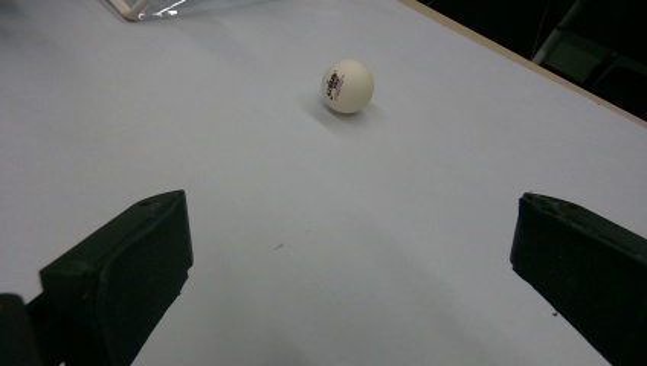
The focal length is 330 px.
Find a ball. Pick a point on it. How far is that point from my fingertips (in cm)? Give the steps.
Where the fingertips would meet: pixel (349, 201), depth ≈ 11.2 cm
Ball: pixel (347, 86), depth ≈ 23.6 cm
Forward = object depth - fingertip depth = 23.6 - 11.2 = 12.4 cm
Right of the fingertips ≈ 0.8 cm
Down from the fingertips ≈ -7.5 cm
Total distance = √(forward² + right² + down²) = √(12.4² + 0.8² + (-7.5)²) = 14.5 cm
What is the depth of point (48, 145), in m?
0.190
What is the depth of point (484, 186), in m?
0.237
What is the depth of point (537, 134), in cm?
29.7
